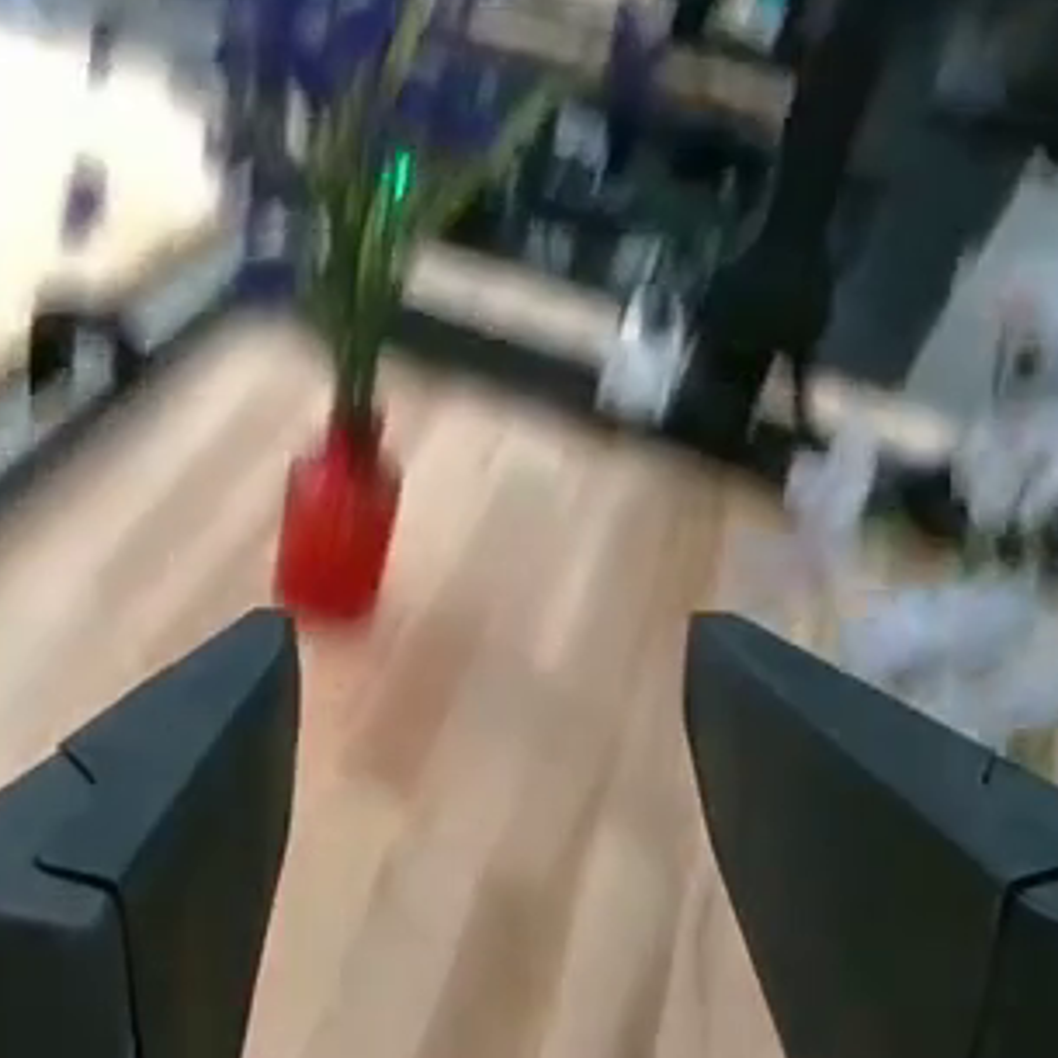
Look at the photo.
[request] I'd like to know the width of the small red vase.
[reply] Somewhere near 56 millimeters.
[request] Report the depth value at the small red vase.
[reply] Looks like 571 millimeters.
